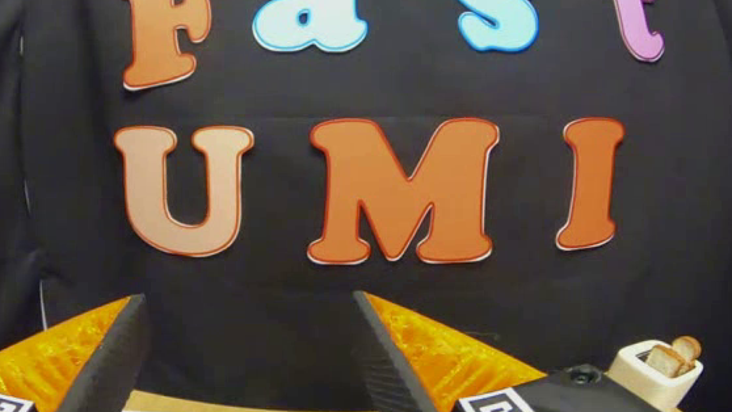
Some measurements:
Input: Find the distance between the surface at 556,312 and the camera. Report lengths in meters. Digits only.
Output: 0.817
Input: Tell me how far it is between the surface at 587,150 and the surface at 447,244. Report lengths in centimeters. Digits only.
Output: 35.2
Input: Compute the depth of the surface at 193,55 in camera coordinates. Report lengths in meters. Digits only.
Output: 0.760
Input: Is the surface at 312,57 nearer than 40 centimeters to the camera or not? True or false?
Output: false
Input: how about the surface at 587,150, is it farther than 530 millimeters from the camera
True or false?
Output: true
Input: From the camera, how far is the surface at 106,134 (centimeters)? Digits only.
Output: 79.8
